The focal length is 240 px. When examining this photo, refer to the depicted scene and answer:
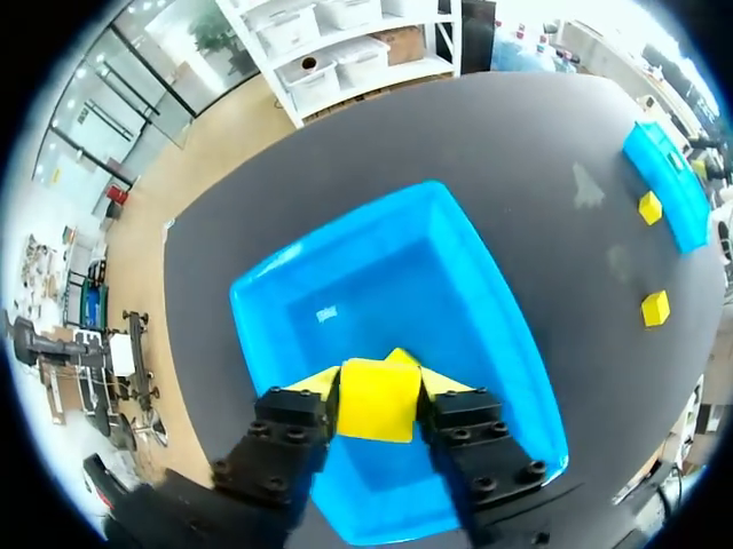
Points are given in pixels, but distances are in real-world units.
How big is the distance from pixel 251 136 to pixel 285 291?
1750 millimetres

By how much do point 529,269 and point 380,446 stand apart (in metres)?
0.207

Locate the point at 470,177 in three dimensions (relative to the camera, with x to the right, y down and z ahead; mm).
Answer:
(95, -105, 220)

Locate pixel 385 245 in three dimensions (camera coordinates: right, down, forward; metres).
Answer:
(0.006, -0.027, 0.192)

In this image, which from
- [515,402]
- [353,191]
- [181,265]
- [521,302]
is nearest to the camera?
[515,402]

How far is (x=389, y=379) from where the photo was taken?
0.095 m

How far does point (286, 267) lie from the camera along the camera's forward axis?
0.161 meters

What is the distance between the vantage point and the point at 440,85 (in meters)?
0.263

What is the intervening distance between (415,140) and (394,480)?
353 mm

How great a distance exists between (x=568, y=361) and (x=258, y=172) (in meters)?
0.420

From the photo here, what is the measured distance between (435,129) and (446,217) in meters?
0.162

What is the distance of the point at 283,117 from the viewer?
1.325m

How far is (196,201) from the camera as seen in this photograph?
0.288 m

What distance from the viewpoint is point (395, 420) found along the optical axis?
0.092m

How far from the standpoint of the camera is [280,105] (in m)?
1.380

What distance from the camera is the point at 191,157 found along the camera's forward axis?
1.436 meters

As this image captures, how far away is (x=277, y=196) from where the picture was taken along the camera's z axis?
0.255 m

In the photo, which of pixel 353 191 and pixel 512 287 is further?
pixel 353 191

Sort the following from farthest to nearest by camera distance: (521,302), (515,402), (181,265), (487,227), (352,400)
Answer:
(181,265) > (487,227) > (521,302) > (515,402) > (352,400)

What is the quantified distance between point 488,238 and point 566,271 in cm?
9.0

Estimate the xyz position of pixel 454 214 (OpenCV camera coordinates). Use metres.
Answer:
(0.049, -0.041, 0.145)

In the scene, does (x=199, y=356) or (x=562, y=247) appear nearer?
(x=562, y=247)

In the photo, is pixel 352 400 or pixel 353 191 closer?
pixel 352 400
